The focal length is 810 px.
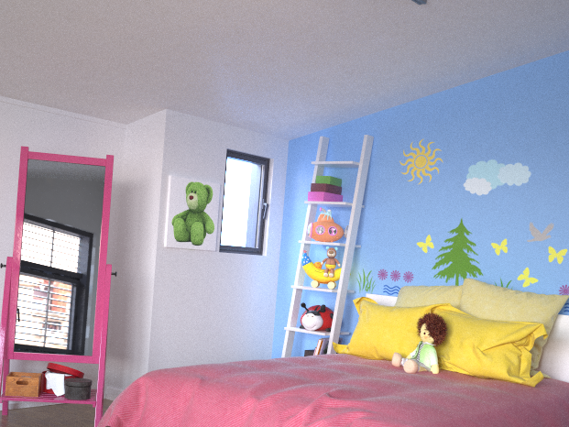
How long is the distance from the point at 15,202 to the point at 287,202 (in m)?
2.02

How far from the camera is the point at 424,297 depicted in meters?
4.82

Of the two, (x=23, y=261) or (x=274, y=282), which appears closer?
(x=23, y=261)

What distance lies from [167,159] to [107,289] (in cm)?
101

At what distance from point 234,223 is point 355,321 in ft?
3.51

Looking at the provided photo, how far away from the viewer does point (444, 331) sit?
4194 mm

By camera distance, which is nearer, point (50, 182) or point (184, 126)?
point (50, 182)

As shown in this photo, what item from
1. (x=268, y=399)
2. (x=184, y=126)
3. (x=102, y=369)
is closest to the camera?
(x=268, y=399)

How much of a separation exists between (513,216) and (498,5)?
52.5 inches

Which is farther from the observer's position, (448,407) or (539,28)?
(539,28)

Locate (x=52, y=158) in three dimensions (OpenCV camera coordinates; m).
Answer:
(-1.25, -0.29, 4.43)

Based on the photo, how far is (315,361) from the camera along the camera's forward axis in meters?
4.26

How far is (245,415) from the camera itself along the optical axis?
325 centimetres

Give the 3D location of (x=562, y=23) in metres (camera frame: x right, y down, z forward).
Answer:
(1.44, -0.98, 4.36)

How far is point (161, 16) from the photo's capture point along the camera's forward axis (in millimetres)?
3792

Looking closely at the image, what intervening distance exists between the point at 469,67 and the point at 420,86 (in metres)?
0.35

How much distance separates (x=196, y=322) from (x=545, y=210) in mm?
2275

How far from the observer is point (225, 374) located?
3.67 metres

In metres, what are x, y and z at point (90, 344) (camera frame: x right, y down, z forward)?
(-1.05, 0.71, 4.34)

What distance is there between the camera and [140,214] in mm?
5089

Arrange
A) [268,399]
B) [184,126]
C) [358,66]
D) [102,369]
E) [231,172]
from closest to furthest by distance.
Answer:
[268,399], [102,369], [358,66], [184,126], [231,172]

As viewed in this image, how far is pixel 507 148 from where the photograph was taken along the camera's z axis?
16.1ft

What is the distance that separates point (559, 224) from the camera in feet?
15.3
